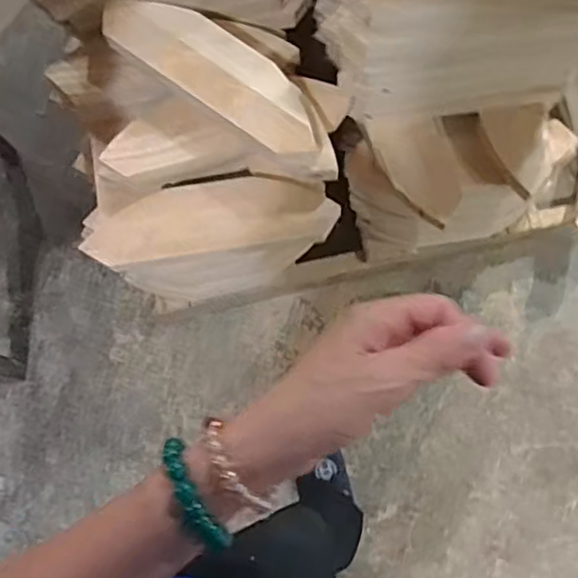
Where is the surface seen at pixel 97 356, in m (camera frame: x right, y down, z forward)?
(-0.363, 0.127, 1.249)

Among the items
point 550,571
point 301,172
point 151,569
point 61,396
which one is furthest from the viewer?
point 61,396

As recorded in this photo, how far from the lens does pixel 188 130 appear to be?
82.6 centimetres

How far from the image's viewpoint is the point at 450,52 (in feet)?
2.48

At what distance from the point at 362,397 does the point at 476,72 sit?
64.1cm

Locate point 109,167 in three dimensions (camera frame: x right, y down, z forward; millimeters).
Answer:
(-224, -154, 811)

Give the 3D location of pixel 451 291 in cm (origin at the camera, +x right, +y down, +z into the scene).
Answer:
(31.6, 0.4, 122.8)

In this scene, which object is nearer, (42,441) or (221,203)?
(221,203)

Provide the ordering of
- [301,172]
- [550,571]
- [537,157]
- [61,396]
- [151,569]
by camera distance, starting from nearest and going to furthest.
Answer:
[151,569]
[301,172]
[537,157]
[550,571]
[61,396]

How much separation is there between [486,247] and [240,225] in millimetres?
574

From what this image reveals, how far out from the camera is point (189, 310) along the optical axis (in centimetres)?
119.7

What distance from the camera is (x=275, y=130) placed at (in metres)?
0.77

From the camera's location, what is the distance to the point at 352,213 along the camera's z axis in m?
1.15

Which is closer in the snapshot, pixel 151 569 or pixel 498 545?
pixel 151 569

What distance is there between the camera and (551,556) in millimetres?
1119

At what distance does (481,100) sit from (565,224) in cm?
43.6

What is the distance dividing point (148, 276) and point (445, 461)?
0.63 meters

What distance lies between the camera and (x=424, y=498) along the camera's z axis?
115.7 cm

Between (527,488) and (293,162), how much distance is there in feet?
2.50

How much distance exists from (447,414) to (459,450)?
66 mm

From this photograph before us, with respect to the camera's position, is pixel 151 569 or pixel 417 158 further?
pixel 417 158

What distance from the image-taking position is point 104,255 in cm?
80.9

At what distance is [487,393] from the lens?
117.2 cm
